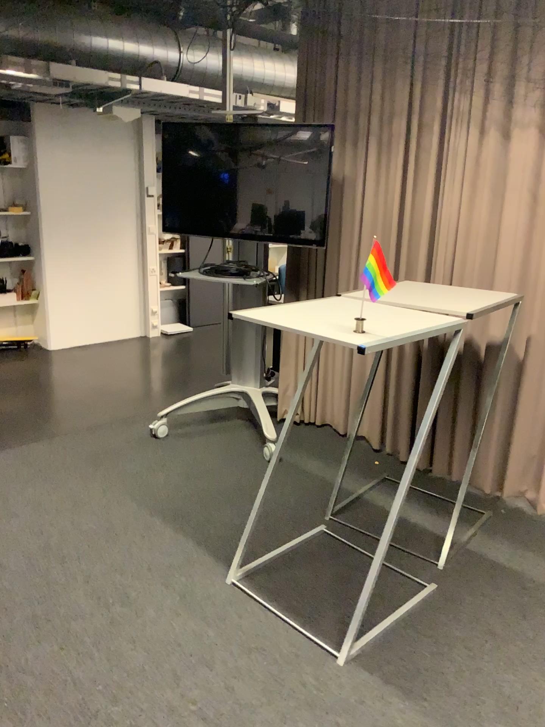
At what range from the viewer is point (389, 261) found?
3.42m

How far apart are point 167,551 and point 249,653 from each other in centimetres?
68

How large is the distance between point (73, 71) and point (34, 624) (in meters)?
3.26

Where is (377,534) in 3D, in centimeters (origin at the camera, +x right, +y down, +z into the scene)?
(49, 83, 279)

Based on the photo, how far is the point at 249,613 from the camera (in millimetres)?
2236

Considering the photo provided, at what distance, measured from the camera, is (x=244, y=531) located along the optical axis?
98.3 inches

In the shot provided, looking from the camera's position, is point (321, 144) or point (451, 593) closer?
point (451, 593)

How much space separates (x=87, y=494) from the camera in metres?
3.04

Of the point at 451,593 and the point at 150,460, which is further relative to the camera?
the point at 150,460

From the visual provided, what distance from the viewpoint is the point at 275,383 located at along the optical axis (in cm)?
401

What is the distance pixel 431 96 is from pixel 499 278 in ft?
3.22

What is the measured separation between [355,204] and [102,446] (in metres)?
2.09

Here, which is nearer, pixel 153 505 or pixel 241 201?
pixel 153 505

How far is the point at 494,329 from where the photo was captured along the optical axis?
2900mm

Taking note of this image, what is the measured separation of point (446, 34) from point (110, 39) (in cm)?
233

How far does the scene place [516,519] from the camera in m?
2.94

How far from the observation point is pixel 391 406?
337 centimetres

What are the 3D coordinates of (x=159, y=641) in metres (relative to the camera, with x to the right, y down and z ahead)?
(-0.39, 0.99, 2.08)

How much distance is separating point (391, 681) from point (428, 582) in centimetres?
58

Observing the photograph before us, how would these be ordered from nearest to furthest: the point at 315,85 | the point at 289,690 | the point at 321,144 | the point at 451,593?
the point at 289,690
the point at 451,593
the point at 321,144
the point at 315,85

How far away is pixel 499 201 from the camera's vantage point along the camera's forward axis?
2875 millimetres

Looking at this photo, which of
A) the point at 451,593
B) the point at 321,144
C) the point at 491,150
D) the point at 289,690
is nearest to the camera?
the point at 289,690

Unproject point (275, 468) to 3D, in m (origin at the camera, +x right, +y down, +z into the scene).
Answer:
(0.02, 0.64, 3.40)
